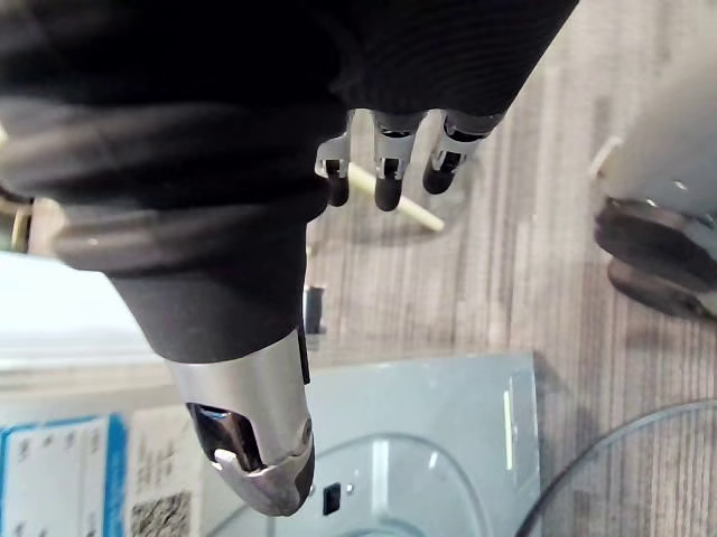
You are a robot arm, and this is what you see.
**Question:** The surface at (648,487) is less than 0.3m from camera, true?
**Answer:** No.

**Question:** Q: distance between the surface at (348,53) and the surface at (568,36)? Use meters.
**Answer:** 0.726m.

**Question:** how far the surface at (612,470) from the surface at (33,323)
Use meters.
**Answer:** 0.841m.

